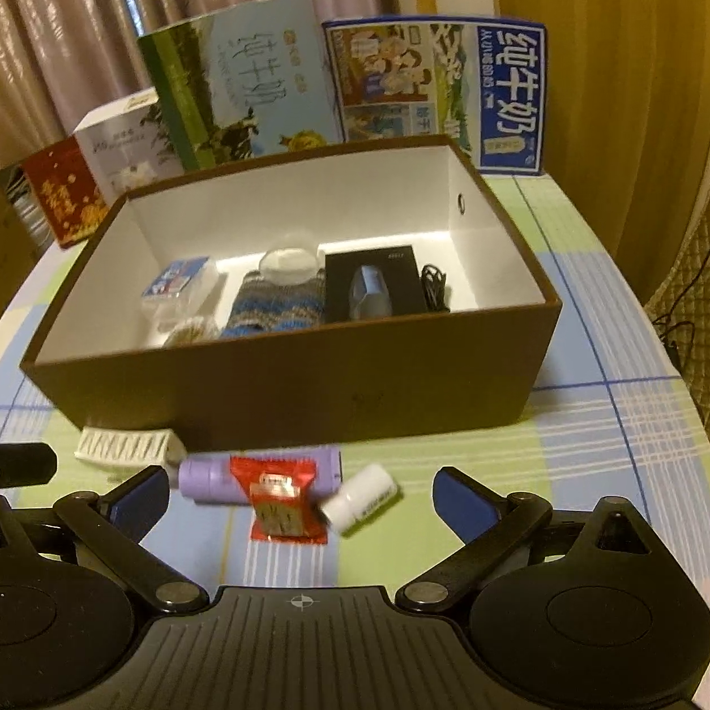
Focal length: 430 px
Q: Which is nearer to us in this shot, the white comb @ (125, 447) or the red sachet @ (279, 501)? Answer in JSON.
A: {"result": "red sachet"}
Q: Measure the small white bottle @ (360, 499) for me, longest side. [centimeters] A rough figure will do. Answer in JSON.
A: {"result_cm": 5}
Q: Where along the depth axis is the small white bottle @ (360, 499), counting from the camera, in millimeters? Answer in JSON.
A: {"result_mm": 248}
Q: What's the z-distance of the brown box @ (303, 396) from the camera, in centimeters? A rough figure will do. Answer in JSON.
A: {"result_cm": 25}
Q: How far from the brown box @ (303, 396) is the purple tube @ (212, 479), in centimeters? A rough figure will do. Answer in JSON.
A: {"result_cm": 9}
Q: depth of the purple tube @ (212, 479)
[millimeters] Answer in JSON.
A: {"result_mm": 272}
